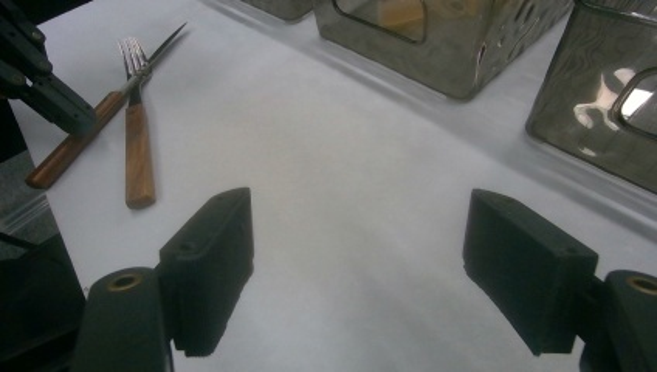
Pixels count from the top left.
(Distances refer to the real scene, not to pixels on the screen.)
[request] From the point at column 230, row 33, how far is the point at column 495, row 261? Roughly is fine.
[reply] 32 centimetres
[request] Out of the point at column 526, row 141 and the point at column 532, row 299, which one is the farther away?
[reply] the point at column 526, row 141
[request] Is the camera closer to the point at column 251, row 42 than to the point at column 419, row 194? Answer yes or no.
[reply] no
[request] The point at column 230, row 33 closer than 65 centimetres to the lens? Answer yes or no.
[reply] yes
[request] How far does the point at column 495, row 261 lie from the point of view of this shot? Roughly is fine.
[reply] 9 centimetres
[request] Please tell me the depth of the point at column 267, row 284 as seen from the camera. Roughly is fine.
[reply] 17 centimetres
